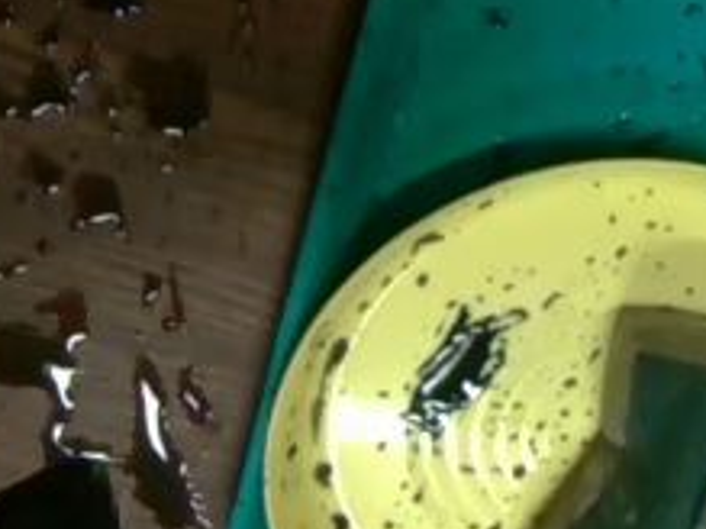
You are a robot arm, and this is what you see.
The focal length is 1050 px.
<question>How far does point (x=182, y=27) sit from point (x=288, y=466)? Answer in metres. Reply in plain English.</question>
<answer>The estimated distance from point (x=182, y=27) to point (x=288, y=466) is 0.119 meters.</answer>
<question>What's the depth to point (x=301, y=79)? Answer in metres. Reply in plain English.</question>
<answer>From the viewpoint of this photo, point (x=301, y=79) is 0.272 meters away.</answer>
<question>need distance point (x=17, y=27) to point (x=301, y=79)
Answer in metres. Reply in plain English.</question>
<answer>Straight-line distance, point (x=17, y=27) to point (x=301, y=79): 0.066 meters.</answer>
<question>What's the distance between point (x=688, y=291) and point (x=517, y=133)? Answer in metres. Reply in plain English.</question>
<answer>The direct distance between point (x=688, y=291) and point (x=517, y=133) works out to 0.068 meters.</answer>
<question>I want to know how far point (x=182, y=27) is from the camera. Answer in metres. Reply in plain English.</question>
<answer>In this image, the depth of point (x=182, y=27) is roughly 0.269 meters.</answer>
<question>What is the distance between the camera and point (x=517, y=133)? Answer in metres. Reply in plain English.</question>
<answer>The range from the camera to point (x=517, y=133) is 0.272 meters.</answer>
